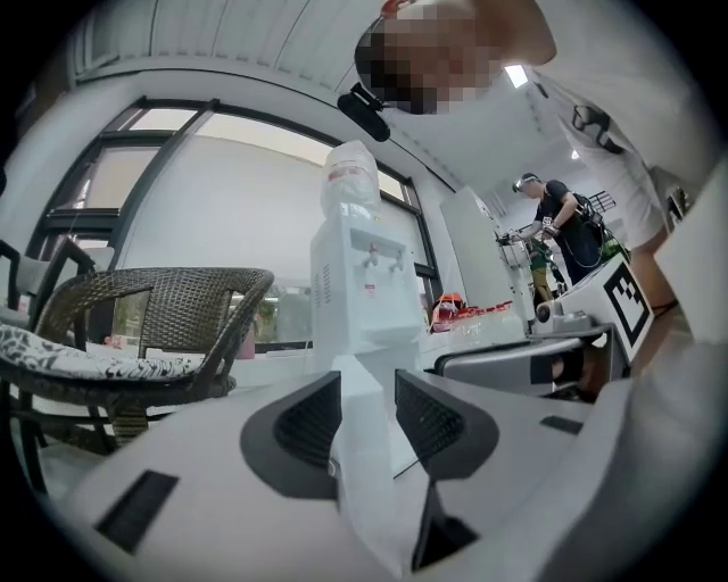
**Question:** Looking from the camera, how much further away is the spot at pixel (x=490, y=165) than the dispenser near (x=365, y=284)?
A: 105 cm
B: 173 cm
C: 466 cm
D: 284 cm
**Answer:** B

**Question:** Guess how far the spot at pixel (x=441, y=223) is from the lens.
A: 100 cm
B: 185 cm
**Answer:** B

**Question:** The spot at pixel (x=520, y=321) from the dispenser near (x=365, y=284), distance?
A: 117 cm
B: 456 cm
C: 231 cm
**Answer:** A

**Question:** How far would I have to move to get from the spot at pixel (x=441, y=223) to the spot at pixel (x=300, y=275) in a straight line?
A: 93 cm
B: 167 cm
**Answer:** B

